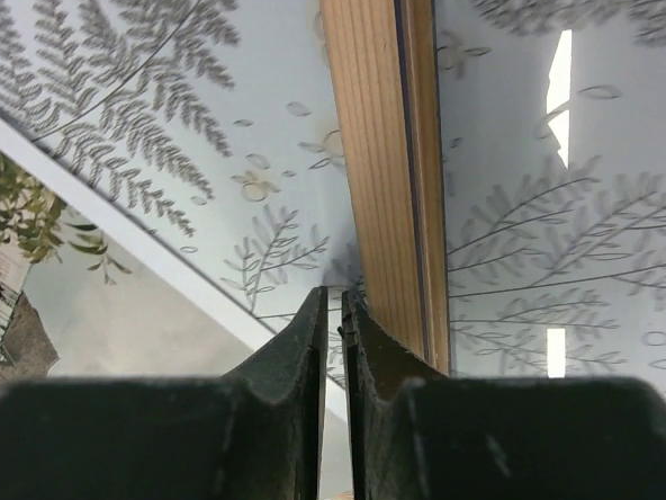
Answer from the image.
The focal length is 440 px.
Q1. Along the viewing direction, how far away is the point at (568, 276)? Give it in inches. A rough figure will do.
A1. 5 in.

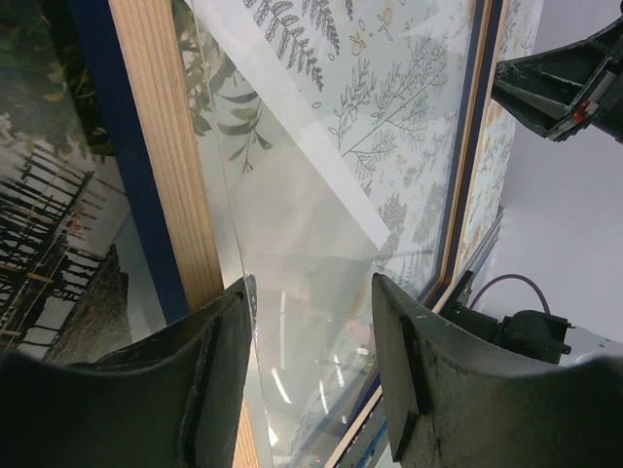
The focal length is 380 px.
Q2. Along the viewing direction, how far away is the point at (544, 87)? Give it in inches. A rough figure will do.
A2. 13 in.

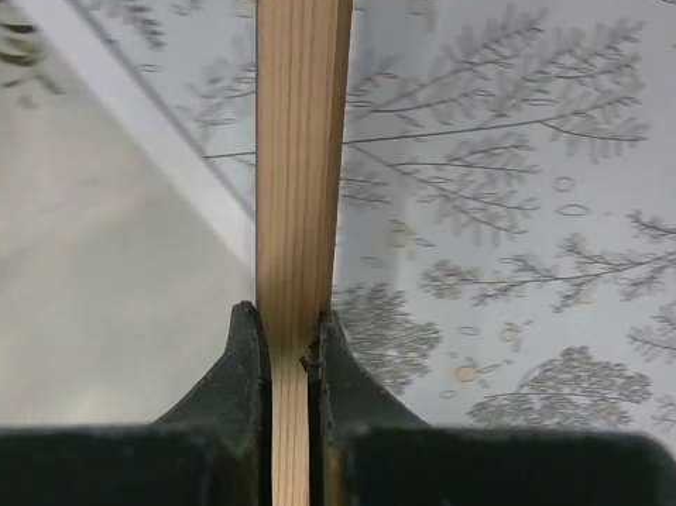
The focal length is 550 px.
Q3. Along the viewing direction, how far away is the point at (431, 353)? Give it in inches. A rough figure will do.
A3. 9 in.

